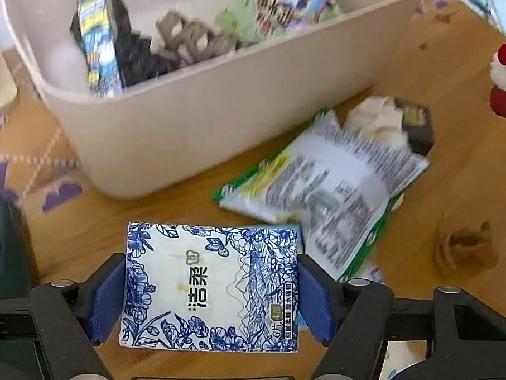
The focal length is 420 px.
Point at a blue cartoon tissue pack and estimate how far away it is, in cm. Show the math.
Location: (202, 288)
Opposite edges: (208, 350), (211, 226)
Apparent span = √((211 - 208)² + (350 - 226)²) = 124 px
Real span ≈ 4.0 cm
Distance = focal length × real span / apparent span = 420 × 4.0 / 124 = 13.5 cm
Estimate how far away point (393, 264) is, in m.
0.259
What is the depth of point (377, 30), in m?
0.263
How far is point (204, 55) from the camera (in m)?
0.318
